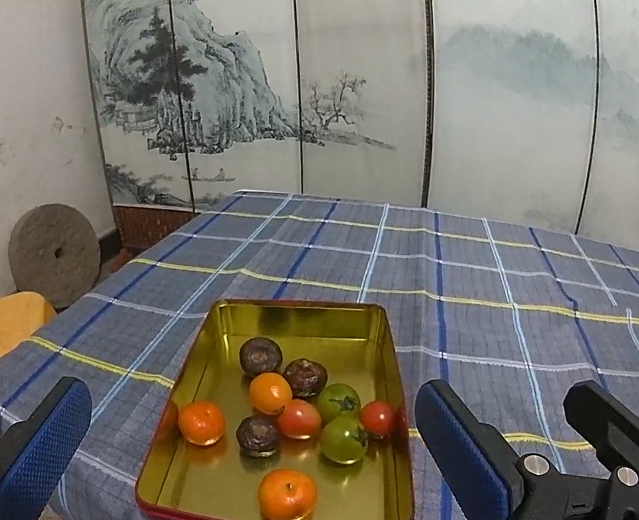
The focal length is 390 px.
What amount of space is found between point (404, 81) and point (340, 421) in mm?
973

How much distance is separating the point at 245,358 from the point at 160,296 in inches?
7.57

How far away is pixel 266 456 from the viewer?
273 mm

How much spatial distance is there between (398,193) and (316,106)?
400mm

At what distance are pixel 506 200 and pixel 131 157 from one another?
59.19 inches

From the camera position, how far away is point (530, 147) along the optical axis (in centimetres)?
92.0

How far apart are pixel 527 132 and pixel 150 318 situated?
3.300 feet

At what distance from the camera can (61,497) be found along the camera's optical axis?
23.0cm

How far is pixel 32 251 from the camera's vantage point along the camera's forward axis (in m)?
1.25

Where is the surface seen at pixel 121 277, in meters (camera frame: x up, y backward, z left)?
(-0.026, -0.505, 0.284)

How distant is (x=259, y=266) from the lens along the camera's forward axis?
0.54m

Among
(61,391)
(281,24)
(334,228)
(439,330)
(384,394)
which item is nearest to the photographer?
(61,391)

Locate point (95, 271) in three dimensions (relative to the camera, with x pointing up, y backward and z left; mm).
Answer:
(-51, -1568, 1029)

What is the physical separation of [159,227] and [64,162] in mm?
559

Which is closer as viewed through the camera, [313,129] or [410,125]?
[410,125]

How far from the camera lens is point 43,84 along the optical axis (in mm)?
1219

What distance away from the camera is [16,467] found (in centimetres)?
5.4

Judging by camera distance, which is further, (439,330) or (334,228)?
(334,228)

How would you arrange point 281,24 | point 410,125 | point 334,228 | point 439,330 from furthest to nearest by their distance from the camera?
point 281,24 > point 410,125 > point 334,228 > point 439,330

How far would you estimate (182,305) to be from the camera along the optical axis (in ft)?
1.48

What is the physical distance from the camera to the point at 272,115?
51.27 inches

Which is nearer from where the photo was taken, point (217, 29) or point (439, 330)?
point (439, 330)

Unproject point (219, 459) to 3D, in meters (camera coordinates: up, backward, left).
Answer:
(-0.157, -0.266, 0.074)
